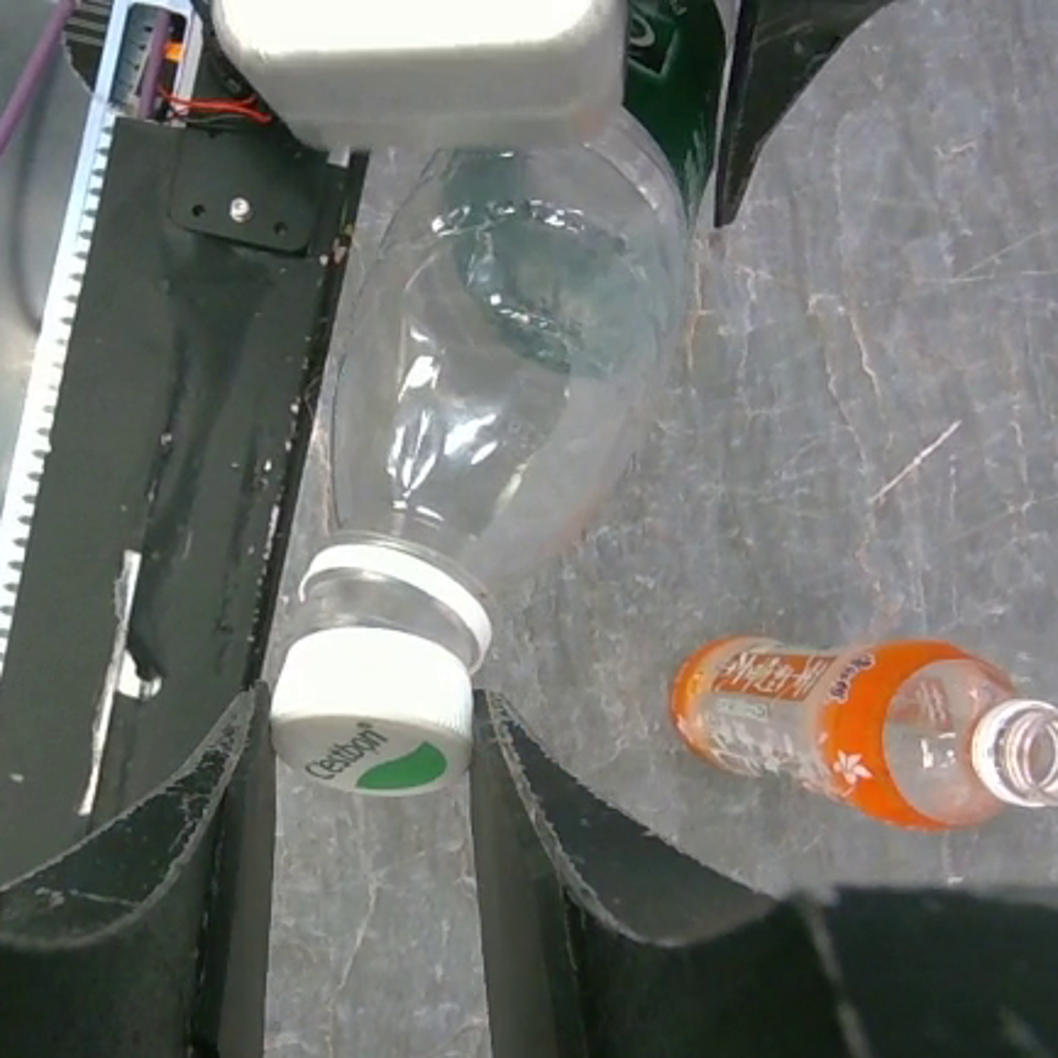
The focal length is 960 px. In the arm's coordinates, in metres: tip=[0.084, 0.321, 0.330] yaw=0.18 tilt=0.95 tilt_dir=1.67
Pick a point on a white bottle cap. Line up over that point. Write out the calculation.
White bottle cap: pixel (372, 704)
Going straight down, the gripper lands at: (378, 716)
Gap right in the image ~ -0.002 m
Gap up in the image ~ 0.003 m
Image right, in the arm's axes = (cos(yaw), sin(yaw)) = (cos(0.18), sin(0.18)) = (0.984, 0.179)
Image up, in the arm's axes = (-sin(yaw), cos(yaw)) = (-0.179, 0.984)
Move = gap right * image right + gap up * image up = -0.002 * (0.984, 0.179) + 0.003 * (-0.179, 0.984) = (-0.003, 0.003) m
Goal = tip + move = (0.084, 0.321) + (-0.003, 0.003) = (0.081, 0.324) m
Distance to move = sqrt((-0.003)**2 + 0.003**2) = 0.004 m
Lined up before moving (within 0.02 m)? 0.004 < 0.02, so yes
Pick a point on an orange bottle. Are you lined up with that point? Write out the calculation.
Orange bottle: pixel (915, 734)
Going straight down, the gripper lands at: (378, 716)
Gap right in the image ~ 0.180 m
Gap up in the image ~ -0.015 m
Image right, in the arm's axes = (cos(yaw), sin(yaw)) = (cos(0.18), sin(0.18)) = (0.984, 0.179)
Image up, in the arm's axes = (-sin(yaw), cos(yaw)) = (-0.179, 0.984)
Move = gap right * image right + gap up * image up = 0.180 * (0.984, 0.179) + (-0.015) * (-0.179, 0.984) = (0.180, 0.017) m
Goal = tip + move = (0.084, 0.321) + (0.180, 0.017) = (0.264, 0.338) m
Distance to move = sqrt(0.180**2 + 0.017**2) = 0.181 m
Lined up (within 0.02 m)? 0.181 >= 0.02, so no
